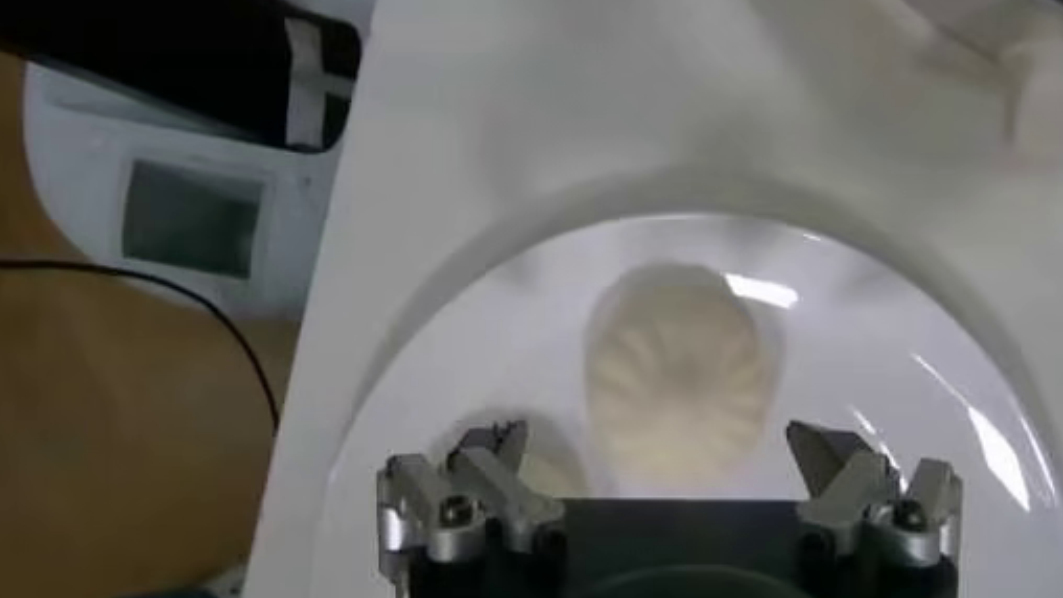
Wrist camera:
**Question:** Does the bun located at (679, 371) stretch wider than 0.056 m? (Y/N)
**Answer:** Y.

